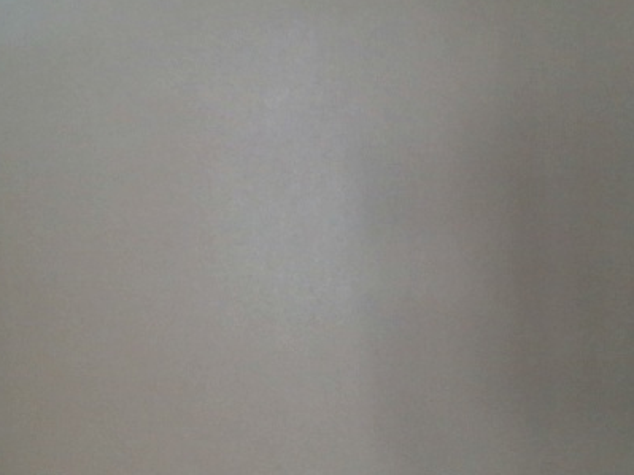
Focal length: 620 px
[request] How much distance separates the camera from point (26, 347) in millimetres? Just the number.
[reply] 468
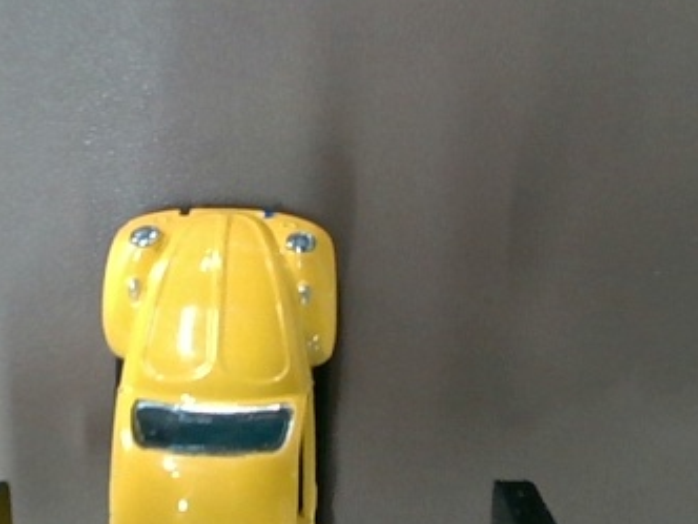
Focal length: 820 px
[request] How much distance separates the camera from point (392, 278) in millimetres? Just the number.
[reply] 183
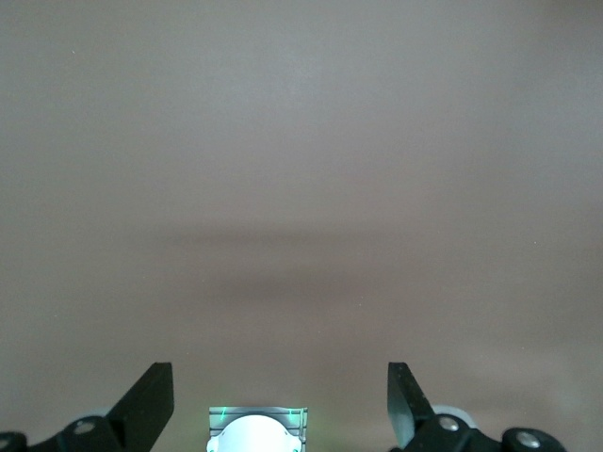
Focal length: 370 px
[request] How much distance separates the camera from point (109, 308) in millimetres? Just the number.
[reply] 653
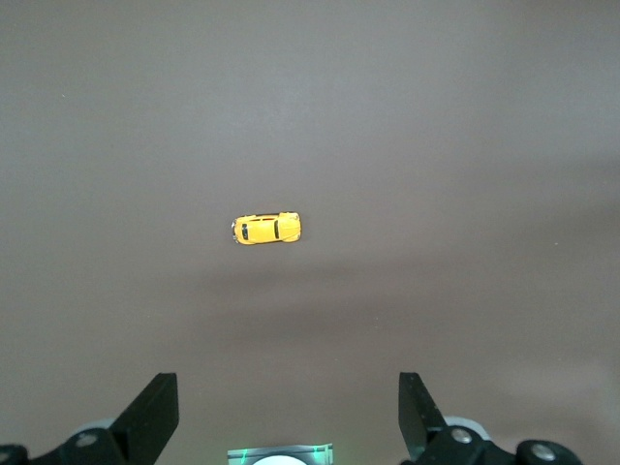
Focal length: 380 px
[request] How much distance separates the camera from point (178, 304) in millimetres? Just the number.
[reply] 638
